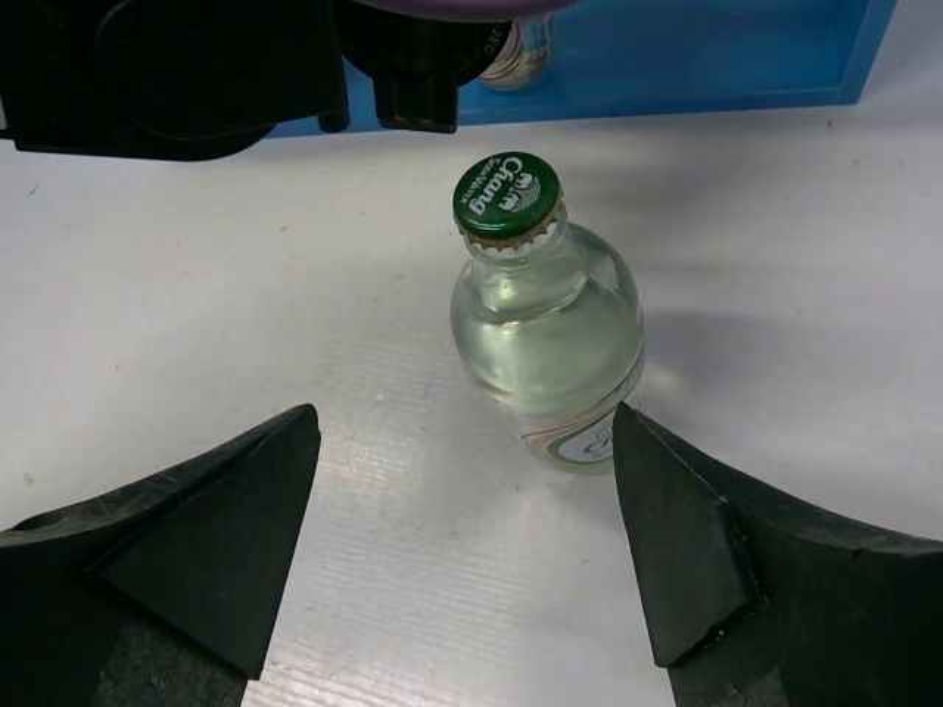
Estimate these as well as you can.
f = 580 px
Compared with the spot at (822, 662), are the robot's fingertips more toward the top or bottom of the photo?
top
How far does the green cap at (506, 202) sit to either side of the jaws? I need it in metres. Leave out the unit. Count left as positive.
-0.010
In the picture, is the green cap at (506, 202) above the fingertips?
yes
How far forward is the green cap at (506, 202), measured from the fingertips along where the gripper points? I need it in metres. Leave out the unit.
0.038
